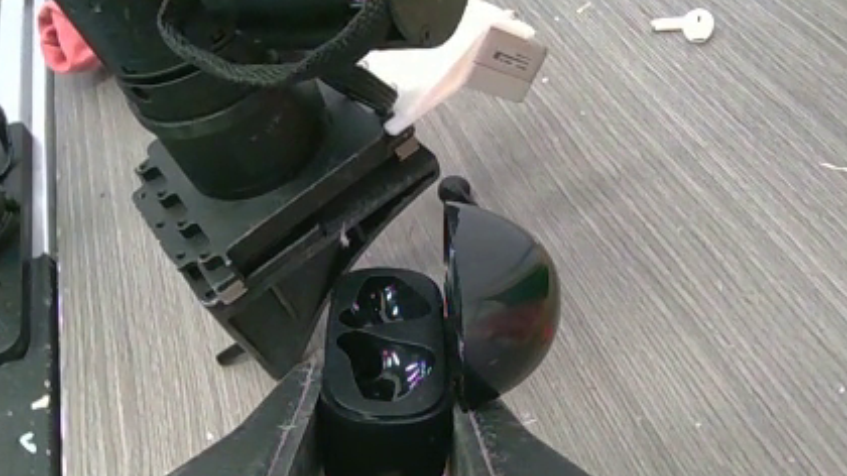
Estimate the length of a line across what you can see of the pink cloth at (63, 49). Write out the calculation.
True size: about 4.8 cm
Opposite edges: (38, 16), (80, 71)
Size in pixels = sqrt((80 - 38)^2 + (71 - 16)^2) = 69 px
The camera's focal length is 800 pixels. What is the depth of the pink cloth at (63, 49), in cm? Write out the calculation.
Depth = focal length * true size / size in pixels = 800 * 4.8 / 69 = 55.7 cm
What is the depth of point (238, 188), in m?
0.264
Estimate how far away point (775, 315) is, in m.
0.311
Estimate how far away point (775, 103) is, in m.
0.380
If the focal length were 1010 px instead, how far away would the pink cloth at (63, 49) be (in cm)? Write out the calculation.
Depth = focal length * true size / size in pixels = 1010 * 4.8 / 69 = 70.3 cm
